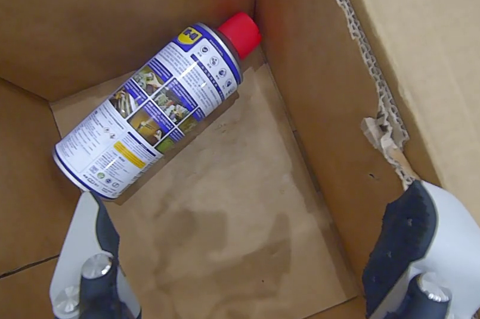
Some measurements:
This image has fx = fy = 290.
The spray can has a width of 60 mm.
The physical length of the spray can comes to roughly 196 mm.
Of the box and the spray can, nearest the camera position is the box.
